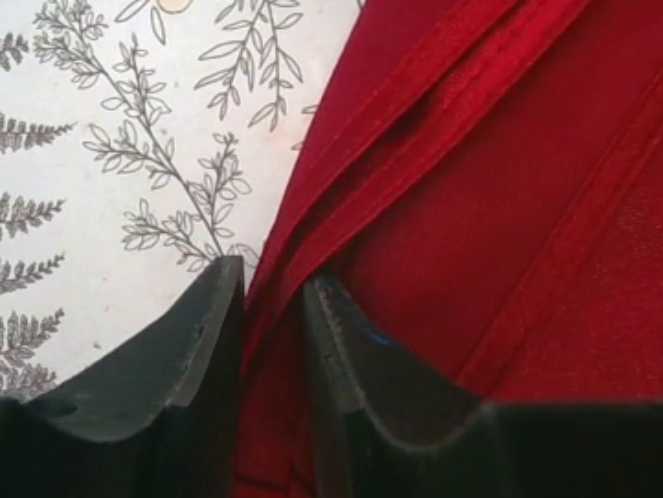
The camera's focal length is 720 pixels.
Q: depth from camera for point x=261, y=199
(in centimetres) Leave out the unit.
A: 16.0
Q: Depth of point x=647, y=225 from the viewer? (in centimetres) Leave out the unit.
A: 14.5
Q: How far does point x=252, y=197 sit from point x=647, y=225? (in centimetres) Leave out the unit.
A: 8.1
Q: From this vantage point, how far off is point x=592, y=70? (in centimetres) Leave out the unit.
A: 14.3
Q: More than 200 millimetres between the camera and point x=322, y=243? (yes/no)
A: no
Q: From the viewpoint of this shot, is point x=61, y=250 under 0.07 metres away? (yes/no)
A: no
